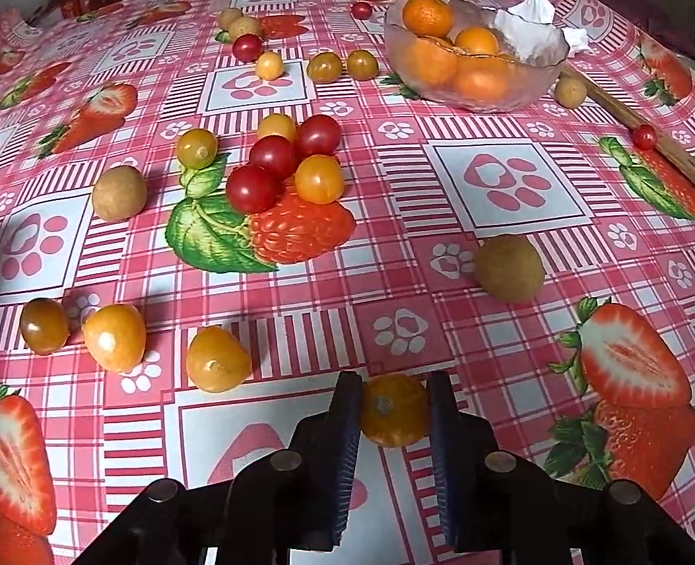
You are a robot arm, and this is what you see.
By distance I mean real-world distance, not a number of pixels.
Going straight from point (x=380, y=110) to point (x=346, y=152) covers 49 mm.
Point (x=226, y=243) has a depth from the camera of 166 mm.
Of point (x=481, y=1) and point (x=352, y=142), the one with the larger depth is point (x=481, y=1).
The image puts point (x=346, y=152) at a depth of 202 mm.
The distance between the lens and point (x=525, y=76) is 191 mm.
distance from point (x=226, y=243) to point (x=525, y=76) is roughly 180 mm
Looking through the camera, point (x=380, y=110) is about 228 mm away.
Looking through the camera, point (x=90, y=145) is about 213 mm away.
